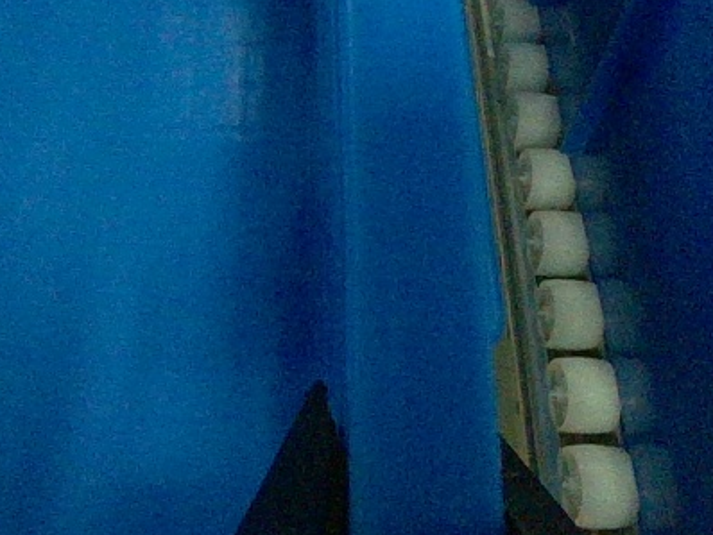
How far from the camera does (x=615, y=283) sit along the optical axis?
0.297 meters

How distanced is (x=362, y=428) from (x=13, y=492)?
17.7 centimetres

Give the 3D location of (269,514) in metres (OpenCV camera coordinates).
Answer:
(-0.009, 0.024, 0.071)

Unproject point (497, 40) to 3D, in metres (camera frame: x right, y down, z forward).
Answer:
(0.072, -0.117, 0.366)

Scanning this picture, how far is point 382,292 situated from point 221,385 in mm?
156

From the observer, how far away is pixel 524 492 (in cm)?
7.6

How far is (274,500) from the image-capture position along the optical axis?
7.3 centimetres

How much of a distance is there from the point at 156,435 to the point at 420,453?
0.161 m

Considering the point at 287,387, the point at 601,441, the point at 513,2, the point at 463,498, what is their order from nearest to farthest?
the point at 463,498
the point at 287,387
the point at 601,441
the point at 513,2

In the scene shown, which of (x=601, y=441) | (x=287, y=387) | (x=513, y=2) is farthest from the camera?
(x=513, y=2)

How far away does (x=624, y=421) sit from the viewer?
11.07 inches

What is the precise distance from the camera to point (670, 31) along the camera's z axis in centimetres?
23.1

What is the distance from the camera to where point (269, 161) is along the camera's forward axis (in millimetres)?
261

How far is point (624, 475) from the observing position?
0.270 metres

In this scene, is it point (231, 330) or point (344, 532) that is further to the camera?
point (231, 330)

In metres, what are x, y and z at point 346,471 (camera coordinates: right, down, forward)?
(-0.001, 0.021, 0.076)

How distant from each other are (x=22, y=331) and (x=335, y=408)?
183 mm

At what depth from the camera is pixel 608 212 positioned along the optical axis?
30.3cm

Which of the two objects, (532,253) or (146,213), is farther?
(532,253)

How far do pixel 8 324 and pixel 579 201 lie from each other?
24.0cm

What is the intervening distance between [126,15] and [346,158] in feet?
0.772

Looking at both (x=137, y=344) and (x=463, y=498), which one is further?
(x=137, y=344)

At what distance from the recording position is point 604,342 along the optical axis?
30.1cm
